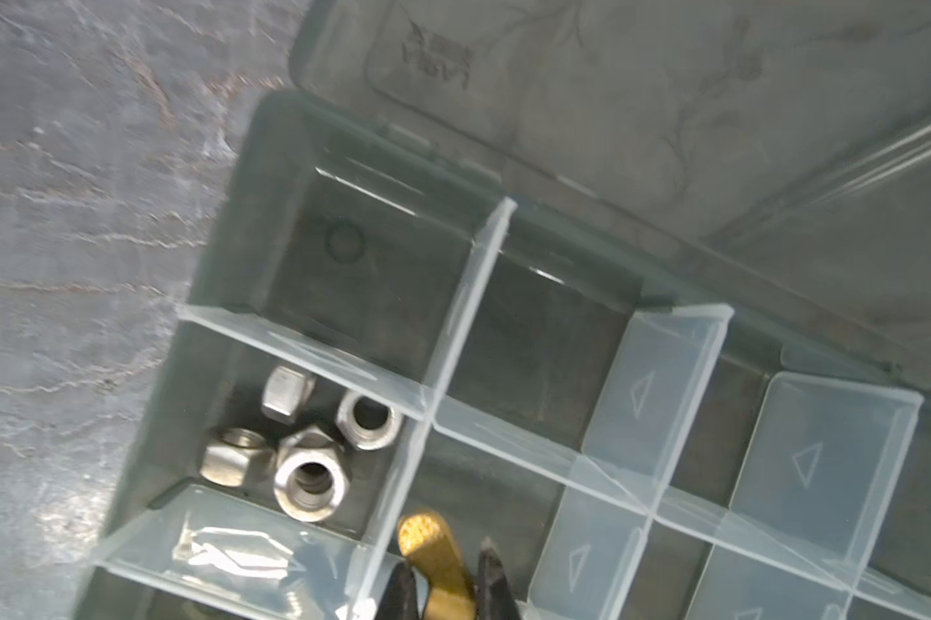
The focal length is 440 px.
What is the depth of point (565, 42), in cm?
18.0
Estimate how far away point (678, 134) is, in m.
0.187
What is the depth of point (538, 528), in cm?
18.6
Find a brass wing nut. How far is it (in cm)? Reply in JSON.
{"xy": [425, 539], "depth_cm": 9.2}
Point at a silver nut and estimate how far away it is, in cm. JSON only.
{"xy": [369, 439], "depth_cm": 16.7}
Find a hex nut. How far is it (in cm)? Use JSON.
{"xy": [240, 452], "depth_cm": 15.1}
